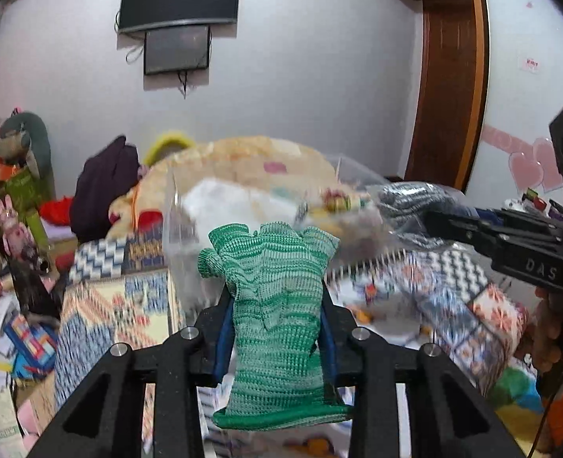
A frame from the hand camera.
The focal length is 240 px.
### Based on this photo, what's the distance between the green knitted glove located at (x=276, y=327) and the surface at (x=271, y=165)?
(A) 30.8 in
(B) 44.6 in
(A)

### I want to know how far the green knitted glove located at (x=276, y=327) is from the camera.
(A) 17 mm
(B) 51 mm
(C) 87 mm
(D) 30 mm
(C)

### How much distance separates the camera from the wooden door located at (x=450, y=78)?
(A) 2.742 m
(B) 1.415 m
(B)

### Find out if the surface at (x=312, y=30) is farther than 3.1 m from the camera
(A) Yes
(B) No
(B)

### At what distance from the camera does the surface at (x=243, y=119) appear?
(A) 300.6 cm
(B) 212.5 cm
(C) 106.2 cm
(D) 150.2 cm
(D)

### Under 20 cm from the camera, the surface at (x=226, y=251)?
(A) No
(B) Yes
(B)

